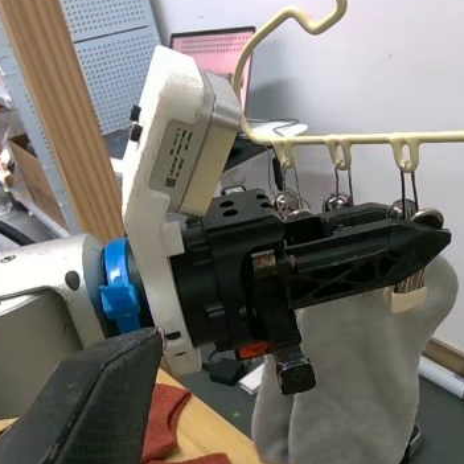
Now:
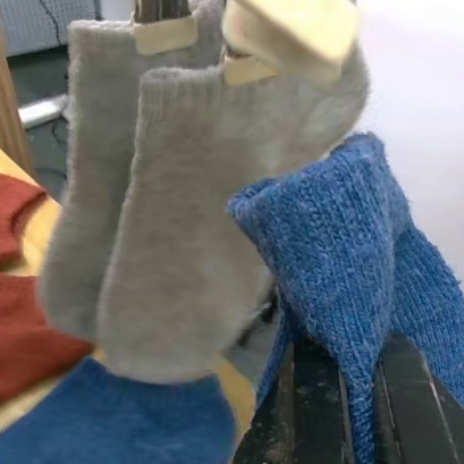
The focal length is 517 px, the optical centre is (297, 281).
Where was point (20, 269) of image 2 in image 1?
[177, 456]
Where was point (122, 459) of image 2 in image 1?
out of view
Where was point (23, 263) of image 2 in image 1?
[178, 451]
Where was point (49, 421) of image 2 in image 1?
out of view
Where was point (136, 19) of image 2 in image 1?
moved
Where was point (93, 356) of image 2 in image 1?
out of view
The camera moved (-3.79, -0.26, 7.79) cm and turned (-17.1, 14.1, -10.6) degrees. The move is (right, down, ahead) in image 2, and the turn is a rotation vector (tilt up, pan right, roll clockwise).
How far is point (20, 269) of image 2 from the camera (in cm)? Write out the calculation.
In image 1: (177, 456)
Lens distortion: small
Without the rotation = (177, 456) rotated by (17.1, -14.1, 10.6) degrees = (23, 266)
Parallax in x = 23 - 20 = 3 px, too small to triangulate
Estimated depth ~ 32.1 cm
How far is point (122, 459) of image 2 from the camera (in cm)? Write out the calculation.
In image 1: out of view, so can't triangulate
Estimated depth ~ 26.0 cm
